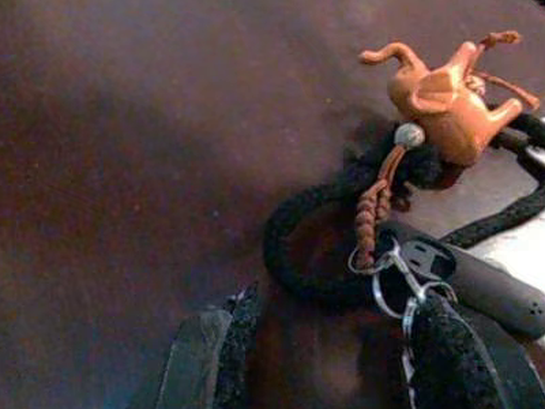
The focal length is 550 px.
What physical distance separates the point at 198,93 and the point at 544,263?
0.101 meters

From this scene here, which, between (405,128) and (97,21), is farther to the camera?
(97,21)

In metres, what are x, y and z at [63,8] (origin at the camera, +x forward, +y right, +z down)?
(0.177, -0.066, -0.061)

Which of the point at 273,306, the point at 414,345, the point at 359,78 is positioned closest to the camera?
the point at 414,345

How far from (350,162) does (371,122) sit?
0.015 meters

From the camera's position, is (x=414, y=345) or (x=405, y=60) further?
(x=405, y=60)

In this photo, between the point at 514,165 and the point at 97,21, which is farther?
the point at 97,21

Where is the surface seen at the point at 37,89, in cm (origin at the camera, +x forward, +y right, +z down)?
(16.2, -6.8, -3.3)

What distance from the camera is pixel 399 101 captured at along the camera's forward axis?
137mm

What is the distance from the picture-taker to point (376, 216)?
123 millimetres

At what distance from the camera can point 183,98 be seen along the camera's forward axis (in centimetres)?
15.8

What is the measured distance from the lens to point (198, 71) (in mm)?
163

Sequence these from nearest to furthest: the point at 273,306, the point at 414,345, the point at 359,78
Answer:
the point at 414,345 < the point at 273,306 < the point at 359,78

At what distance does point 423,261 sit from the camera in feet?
0.375

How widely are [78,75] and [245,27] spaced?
2.03 inches

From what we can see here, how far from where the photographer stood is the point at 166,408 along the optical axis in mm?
72

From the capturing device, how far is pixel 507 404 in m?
0.070

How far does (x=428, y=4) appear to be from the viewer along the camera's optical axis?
0.554 ft

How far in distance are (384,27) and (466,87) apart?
0.044 meters

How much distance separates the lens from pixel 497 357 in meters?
0.079

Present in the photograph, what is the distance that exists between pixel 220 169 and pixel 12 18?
89 millimetres

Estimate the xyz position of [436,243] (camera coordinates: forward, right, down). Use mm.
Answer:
(116, 35, 8)

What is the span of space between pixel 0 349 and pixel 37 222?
1.29 inches
